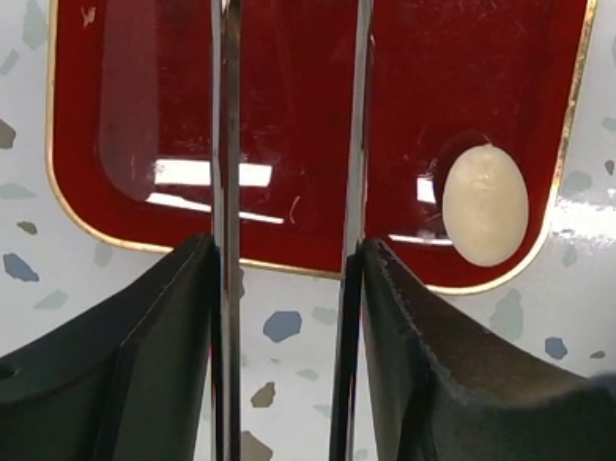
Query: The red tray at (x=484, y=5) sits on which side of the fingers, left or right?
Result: Right.
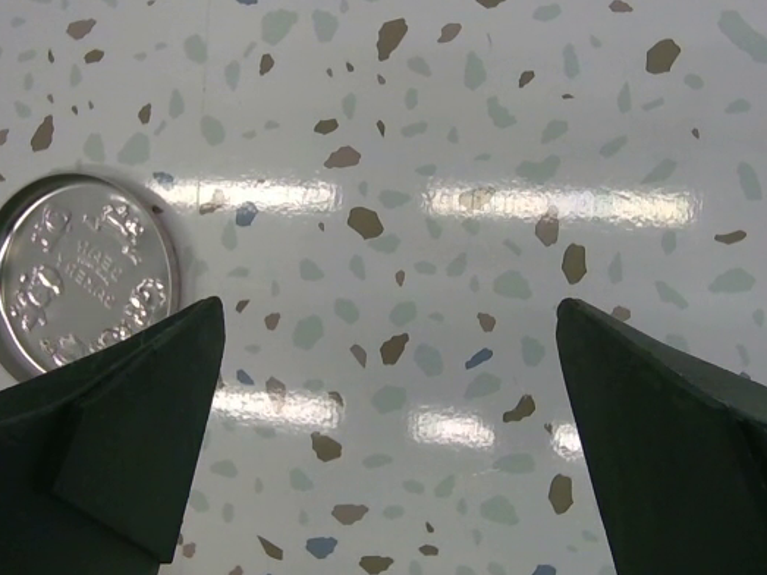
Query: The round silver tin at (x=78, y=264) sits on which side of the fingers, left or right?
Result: Left.
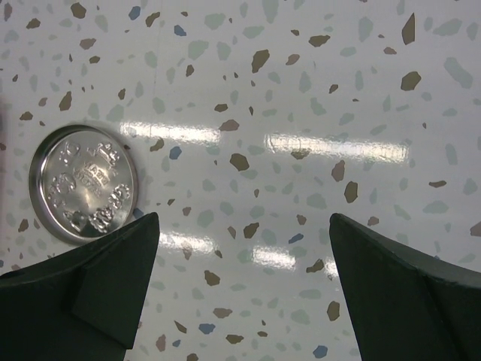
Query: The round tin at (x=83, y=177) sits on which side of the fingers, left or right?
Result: Left.
